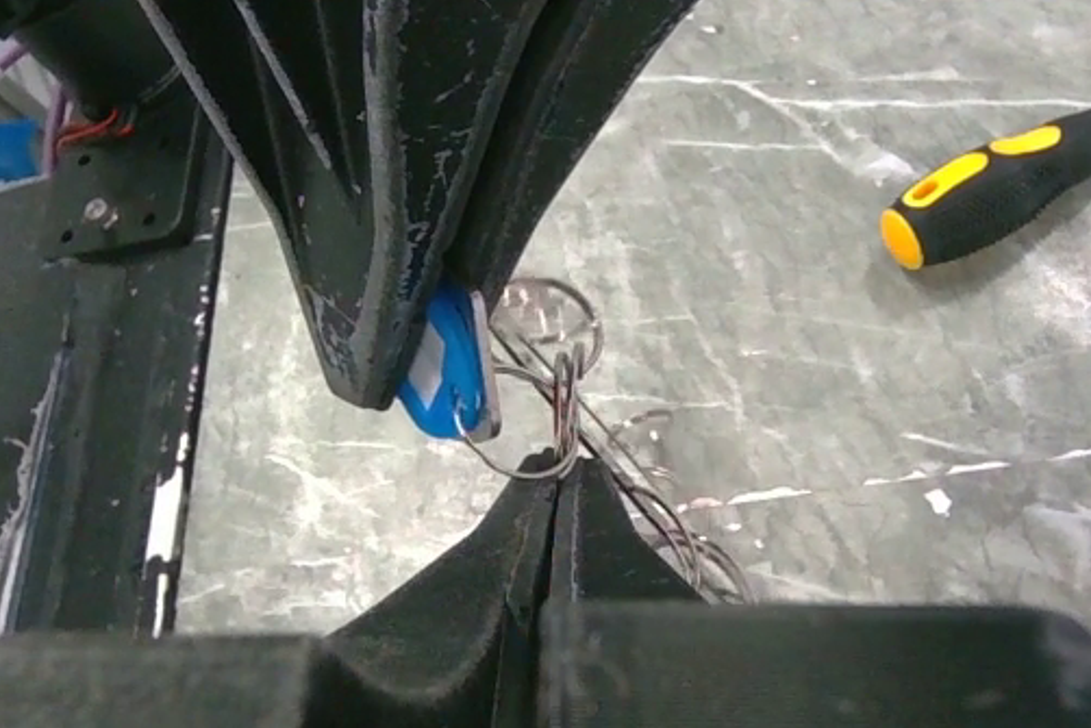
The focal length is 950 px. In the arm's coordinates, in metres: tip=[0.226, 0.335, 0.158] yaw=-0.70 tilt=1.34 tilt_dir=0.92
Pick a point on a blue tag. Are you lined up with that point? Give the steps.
Blue tag: pixel (448, 387)
Where the gripper would land if it went straight down: (699, 646)
Error right in the picture ≈ -0.008 m
Error up in the picture ≈ 0.002 m
Picture right, in the arm's axes = (cos(yaw), sin(yaw)) = (cos(-0.70), sin(-0.70)) = (0.765, -0.644)
Picture up, in the arm's axes = (-sin(yaw), cos(yaw)) = (0.644, 0.765)
Move = error right × picture right + error up × picture up = -0.008 × (0.765, -0.644) + 0.002 × (0.644, 0.765) = (-0.005, 0.007) m
Goal = tip + move = (0.226, 0.335) + (-0.005, 0.007) = (0.221, 0.342) m
Length of the move = √((-0.005)² + 0.007²) = 0.009 m
Lined up (within 0.02 m)? 0.009 < 0.02, so yes
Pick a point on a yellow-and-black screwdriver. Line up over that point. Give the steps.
Yellow-and-black screwdriver: pixel (974, 203)
Where the gripper would land if it went straight down: (699, 646)
Error right in the picture ≈ 0.094 m
Error up in the picture ≈ 0.121 m
Picture right, in the arm's axes = (cos(yaw), sin(yaw)) = (cos(-0.70), sin(-0.70)) = (0.765, -0.644)
Picture up, in the arm's axes = (-sin(yaw), cos(yaw)) = (0.644, 0.765)
Move = error right × picture right + error up × picture up = 0.094 × (0.765, -0.644) + 0.121 × (0.644, 0.765) = (0.150, 0.032) m
Goal = tip + move = (0.226, 0.335) + (0.150, 0.032) = (0.376, 0.367) m
Length of the move = √(0.150² + 0.032²) = 0.153 m
Lined up before the move (within 0.02 m)? 0.153 ≥ 0.02, so no
